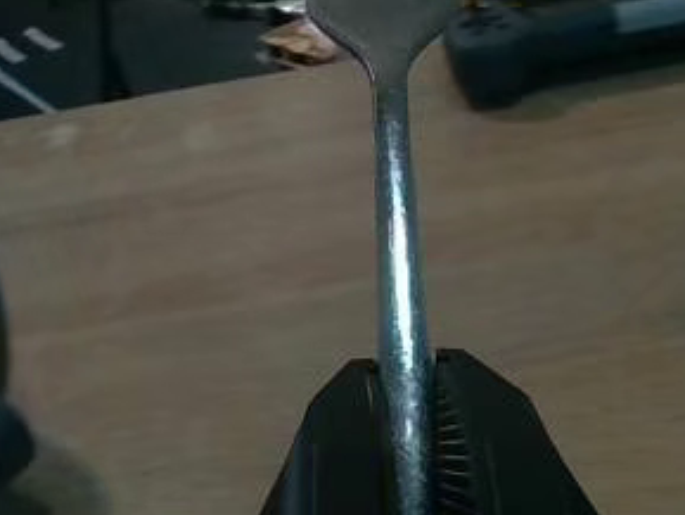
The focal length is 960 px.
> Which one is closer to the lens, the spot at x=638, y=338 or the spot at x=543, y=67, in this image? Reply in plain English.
The spot at x=638, y=338 sits closer.
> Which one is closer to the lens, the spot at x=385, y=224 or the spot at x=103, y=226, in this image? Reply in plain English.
The spot at x=385, y=224 sits closer.
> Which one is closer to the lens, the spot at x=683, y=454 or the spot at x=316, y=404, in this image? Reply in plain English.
The spot at x=316, y=404 sits closer.
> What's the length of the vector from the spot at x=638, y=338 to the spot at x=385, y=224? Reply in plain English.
Close to 231 millimeters.
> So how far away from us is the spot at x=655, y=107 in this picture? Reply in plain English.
The camera is 486 millimeters from the spot at x=655, y=107.
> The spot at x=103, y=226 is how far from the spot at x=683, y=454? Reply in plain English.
About 288 millimeters.
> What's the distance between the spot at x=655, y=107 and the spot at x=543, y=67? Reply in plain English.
Just about 61 millimeters.
